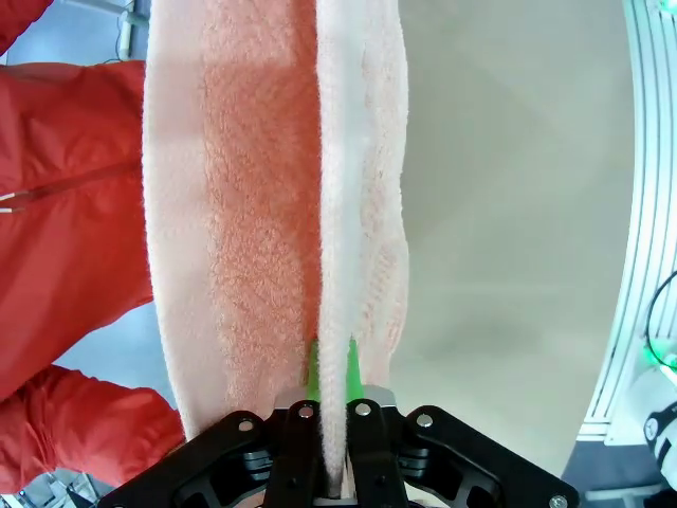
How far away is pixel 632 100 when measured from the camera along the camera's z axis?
351mm

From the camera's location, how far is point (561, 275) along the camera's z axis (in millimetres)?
435

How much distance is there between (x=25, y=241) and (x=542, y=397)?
27.10 inches

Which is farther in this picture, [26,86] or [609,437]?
[609,437]

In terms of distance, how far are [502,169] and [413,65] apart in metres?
0.171

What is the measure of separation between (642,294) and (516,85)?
437 mm

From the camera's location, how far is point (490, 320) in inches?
18.80

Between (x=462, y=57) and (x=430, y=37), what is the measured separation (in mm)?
49

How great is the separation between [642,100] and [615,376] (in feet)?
1.632

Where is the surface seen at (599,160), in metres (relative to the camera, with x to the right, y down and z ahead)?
(0.324, -0.123, 0.387)

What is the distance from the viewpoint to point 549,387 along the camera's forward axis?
0.470 meters

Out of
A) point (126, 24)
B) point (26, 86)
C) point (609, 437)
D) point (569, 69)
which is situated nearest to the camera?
point (26, 86)

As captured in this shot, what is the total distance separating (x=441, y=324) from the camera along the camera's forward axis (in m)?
0.499

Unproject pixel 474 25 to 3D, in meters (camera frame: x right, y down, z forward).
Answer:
(0.170, -0.292, 0.395)

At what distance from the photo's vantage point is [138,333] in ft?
6.363

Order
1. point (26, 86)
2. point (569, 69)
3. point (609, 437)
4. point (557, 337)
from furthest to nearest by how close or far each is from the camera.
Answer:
1. point (609, 437)
2. point (557, 337)
3. point (569, 69)
4. point (26, 86)

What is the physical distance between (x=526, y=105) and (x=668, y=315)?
1.594 ft

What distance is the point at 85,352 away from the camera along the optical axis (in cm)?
219.8

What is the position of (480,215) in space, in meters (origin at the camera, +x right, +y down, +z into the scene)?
(0.177, -0.055, 0.451)

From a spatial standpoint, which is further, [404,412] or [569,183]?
[404,412]

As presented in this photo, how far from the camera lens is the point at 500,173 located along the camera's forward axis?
432 millimetres

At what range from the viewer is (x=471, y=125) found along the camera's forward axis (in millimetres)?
429

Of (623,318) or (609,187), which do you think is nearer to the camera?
(609,187)
